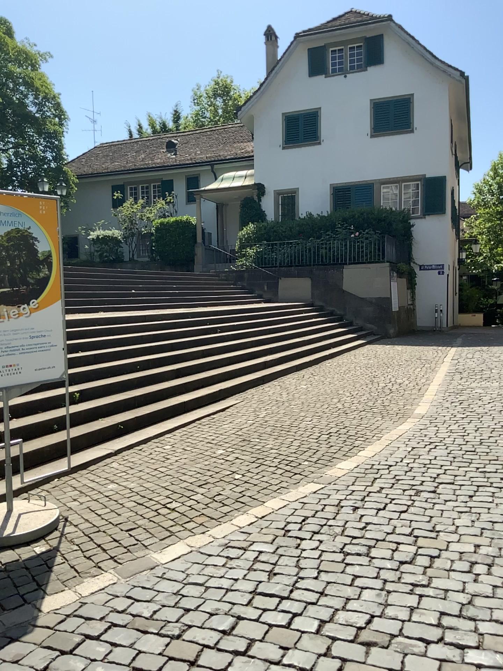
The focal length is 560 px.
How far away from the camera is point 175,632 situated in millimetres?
2613

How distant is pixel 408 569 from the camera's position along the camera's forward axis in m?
3.10

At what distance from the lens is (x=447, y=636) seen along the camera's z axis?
98.1 inches

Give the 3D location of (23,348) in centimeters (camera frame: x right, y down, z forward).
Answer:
(-159, 10, 387)

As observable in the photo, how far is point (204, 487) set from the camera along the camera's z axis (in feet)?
14.5

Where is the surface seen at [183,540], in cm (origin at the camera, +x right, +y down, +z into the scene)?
(-45, 135, 366)

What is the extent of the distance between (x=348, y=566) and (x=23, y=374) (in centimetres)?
248

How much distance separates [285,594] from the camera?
9.49 feet

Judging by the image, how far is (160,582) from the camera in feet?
10.2

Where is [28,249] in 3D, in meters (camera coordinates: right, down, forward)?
(-1.55, -0.58, 3.87)

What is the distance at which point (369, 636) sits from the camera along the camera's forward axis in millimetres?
2525

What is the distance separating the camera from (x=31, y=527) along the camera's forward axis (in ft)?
12.1

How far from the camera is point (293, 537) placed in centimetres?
360

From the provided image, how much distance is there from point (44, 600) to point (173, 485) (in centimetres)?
158
